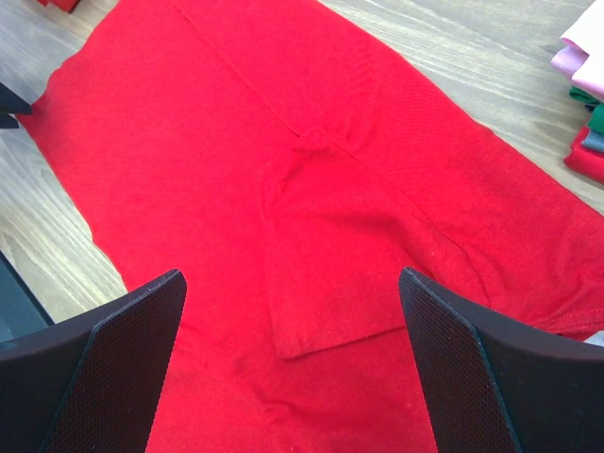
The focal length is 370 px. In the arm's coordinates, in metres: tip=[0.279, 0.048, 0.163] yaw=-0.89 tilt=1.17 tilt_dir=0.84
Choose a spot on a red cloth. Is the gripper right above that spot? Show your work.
Red cloth: at (248, 145)
Spot straight below the gripper: (362, 301)
Gap right in the picture ≈ -0.102 m
Gap up in the picture ≈ 0.150 m
Picture right, in the arm's axes = (cos(yaw), sin(yaw)) = (cos(-0.89), sin(-0.89)) = (0.629, -0.777)
Picture up, in the arm's axes = (-sin(yaw), cos(yaw)) = (0.777, 0.629)
Move = gap right * picture right + gap up * picture up = -0.102 * (0.629, -0.777) + 0.150 * (0.777, 0.629) = (0.052, 0.174) m
New position = tip + move = (0.279, 0.048) + (0.052, 0.174) = (0.331, 0.222) m
Distance to move = sqrt(0.052^2 + 0.174^2) = 0.182 m
Lined up (within 0.02 m)? 0.182 >= 0.02, so no
